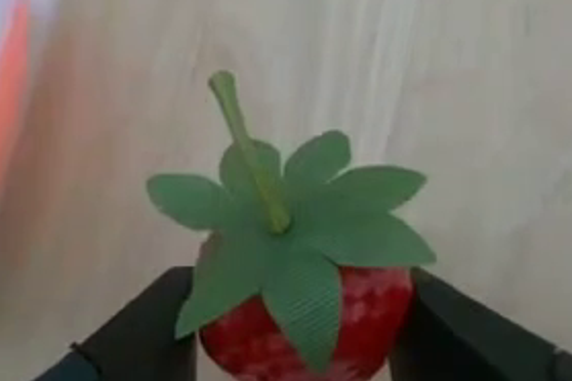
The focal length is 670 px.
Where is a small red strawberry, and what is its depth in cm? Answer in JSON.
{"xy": [298, 302], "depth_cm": 8.6}
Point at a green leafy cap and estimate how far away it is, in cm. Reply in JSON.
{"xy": [298, 220], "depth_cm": 9.4}
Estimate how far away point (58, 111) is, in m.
0.159
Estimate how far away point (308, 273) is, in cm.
8.7
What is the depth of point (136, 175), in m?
0.154
